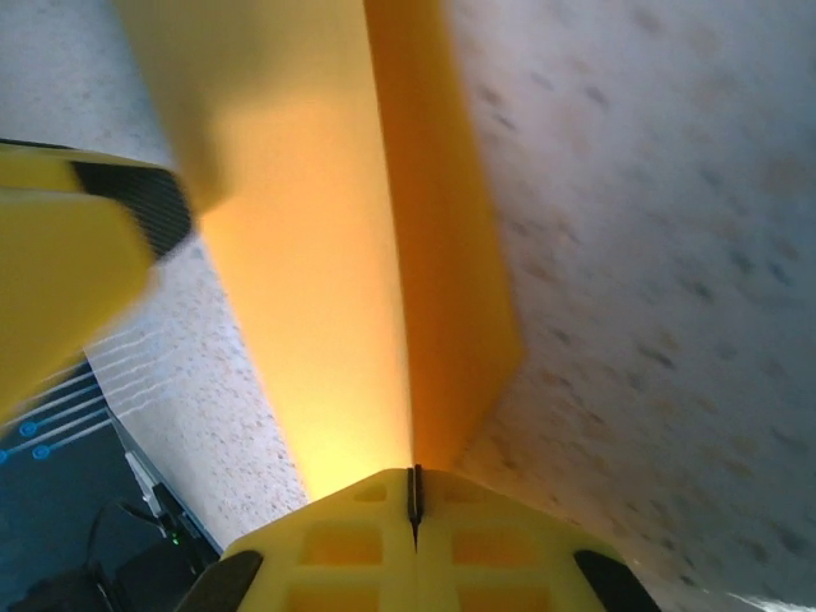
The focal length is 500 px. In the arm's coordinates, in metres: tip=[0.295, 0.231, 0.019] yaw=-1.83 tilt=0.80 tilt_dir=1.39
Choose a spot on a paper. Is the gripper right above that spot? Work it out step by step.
Paper: at (332, 279)
Spot straight below the gripper: (455, 465)
Offset right in the picture ≈ -0.035 m
Offset up in the picture ≈ 0.029 m
Picture right, in the arm's axes = (cos(yaw), sin(yaw)) = (cos(-1.83), sin(-1.83)) = (-0.256, -0.967)
Picture up, in the arm's axes = (-sin(yaw), cos(yaw)) = (0.967, -0.256)
Move = offset right · picture right + offset up · picture up = -0.035 · (-0.256, -0.967) + 0.029 · (0.967, -0.256) = (0.037, 0.026) m
Target = tip + move = (0.295, 0.231) + (0.037, 0.026) = (0.332, 0.257) m
Length of the move = √(0.037² + 0.026²) = 0.045 m
Lined up (within 0.02 m)? 0.045 ≥ 0.02, so no
